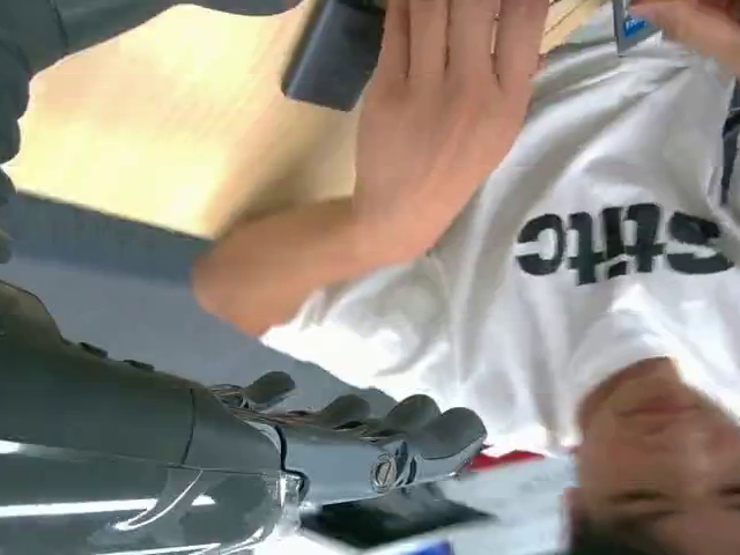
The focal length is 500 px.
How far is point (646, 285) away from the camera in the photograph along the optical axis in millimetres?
466

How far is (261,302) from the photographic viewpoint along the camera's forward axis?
422 mm

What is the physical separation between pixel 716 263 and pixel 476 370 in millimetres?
236

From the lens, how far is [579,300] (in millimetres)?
474

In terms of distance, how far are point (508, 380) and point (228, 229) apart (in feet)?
0.956

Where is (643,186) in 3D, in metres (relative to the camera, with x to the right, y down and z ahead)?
(0.257, -0.086, 0.479)

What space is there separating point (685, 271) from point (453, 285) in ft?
0.685

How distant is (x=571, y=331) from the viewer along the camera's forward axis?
18.55 inches

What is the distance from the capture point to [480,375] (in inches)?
18.74

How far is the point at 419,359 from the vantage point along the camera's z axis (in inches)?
18.77

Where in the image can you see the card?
[628, 22]

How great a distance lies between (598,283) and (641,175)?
0.368ft

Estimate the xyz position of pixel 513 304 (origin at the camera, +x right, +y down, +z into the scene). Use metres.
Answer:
(0.134, 0.026, 0.475)

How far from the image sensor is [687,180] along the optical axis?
18.73 inches

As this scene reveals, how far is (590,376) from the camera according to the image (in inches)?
18.13
